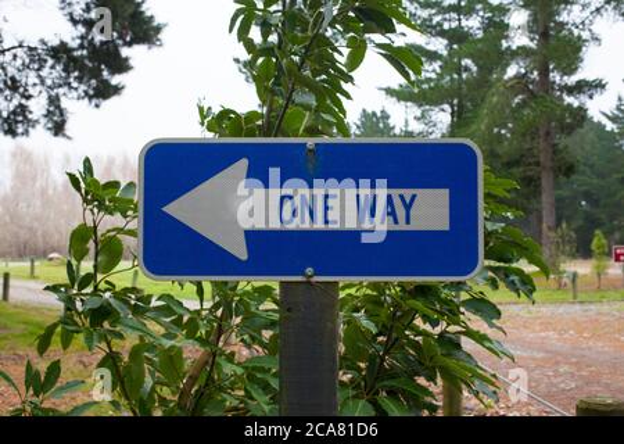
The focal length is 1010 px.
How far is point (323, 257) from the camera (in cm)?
190.5
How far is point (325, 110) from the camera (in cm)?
243.4
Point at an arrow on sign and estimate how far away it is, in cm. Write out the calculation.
Pixel: (304, 208)
Endpoints: (162, 208), (448, 208)
Span in pixels = 448 - 162 = 286 px
Physical span ≈ 53.9 cm
Distance = focal length · physical span / span in pixels = 1010 · 53.9 / 286 = 190.3 cm
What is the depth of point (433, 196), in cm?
192.6
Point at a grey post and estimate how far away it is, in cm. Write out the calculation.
Pixel: (308, 348)
Endpoints: (308, 282), (308, 415)
Span in pixels = 415 - 282 = 133 px
Physical span ≈ 24.9 cm
Distance = focal length · physical span / span in pixels = 1010 · 24.9 / 133 = 189.1 cm
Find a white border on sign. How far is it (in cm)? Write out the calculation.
Pixel: (304, 276)
Endpoints: (140, 210), (481, 212)
Span in pixels = √((481 - 140)² + (212 - 210)²) = 341 px
Physical span ≈ 64.6 cm
Distance = focal length · physical span / span in pixels = 1010 · 64.6 / 341 = 191.3 cm
